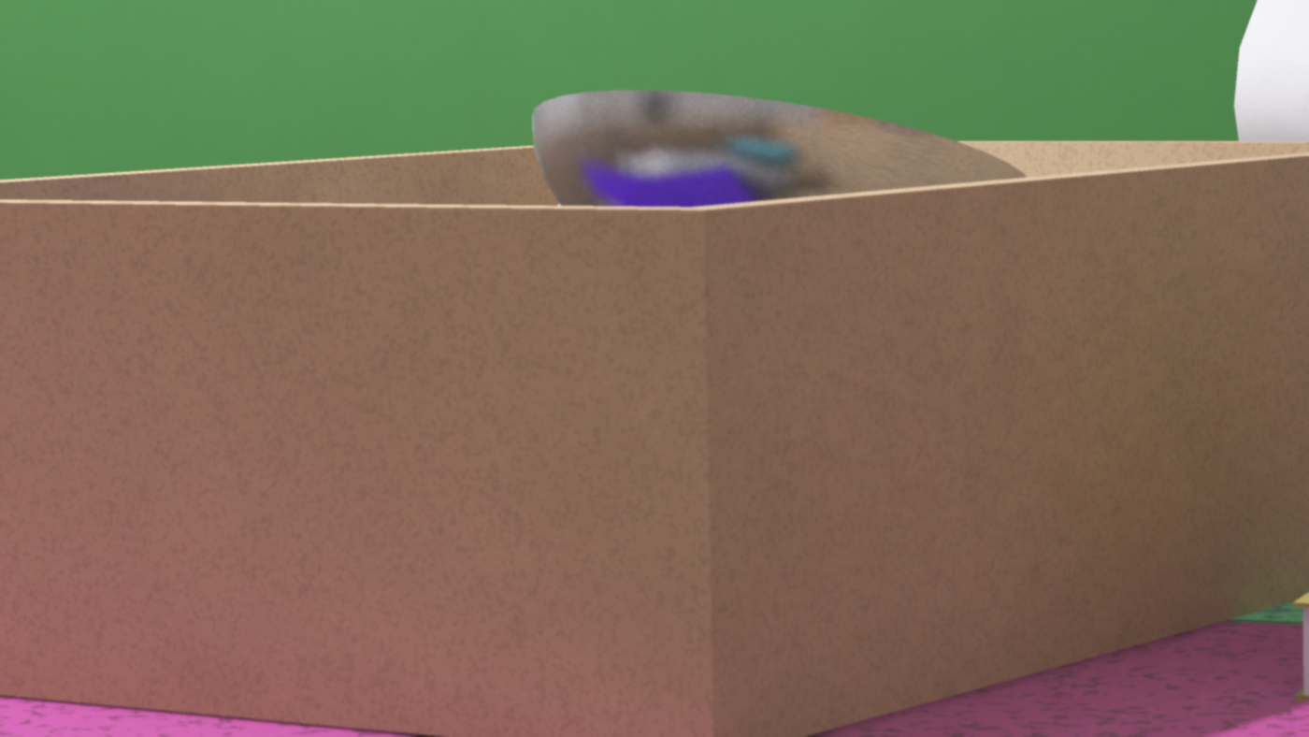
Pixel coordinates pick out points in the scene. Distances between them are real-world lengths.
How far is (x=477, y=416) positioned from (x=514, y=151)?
40.8 centimetres

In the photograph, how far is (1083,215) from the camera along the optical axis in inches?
43.69

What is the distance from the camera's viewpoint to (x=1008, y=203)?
1.079m

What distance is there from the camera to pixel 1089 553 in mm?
1118

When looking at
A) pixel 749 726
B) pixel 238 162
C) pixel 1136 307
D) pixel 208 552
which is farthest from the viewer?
pixel 238 162

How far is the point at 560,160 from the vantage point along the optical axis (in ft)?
3.850

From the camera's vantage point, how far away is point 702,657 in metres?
0.978

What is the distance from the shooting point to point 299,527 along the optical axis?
1038 millimetres

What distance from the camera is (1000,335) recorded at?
3.535 feet

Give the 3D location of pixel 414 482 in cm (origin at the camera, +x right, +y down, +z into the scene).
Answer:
(-5.4, 2.6, 101.8)

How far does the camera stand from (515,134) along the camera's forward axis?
1940mm

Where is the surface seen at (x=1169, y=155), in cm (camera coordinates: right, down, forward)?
(15.4, -6.4, 134.2)

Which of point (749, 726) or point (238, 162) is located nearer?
point (749, 726)

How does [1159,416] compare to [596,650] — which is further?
[1159,416]

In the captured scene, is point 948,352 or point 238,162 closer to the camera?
point 948,352

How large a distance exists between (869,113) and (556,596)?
93.5 centimetres

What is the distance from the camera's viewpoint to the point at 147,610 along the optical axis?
1.066 m

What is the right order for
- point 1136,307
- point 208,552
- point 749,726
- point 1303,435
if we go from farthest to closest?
point 1303,435 → point 1136,307 → point 208,552 → point 749,726

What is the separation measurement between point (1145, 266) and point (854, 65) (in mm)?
783

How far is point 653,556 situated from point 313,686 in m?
0.102

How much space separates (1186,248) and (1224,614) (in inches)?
3.90

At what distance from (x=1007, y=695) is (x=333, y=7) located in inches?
36.99

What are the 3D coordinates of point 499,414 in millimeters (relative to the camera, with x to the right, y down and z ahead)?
(-35, 10, 1003)
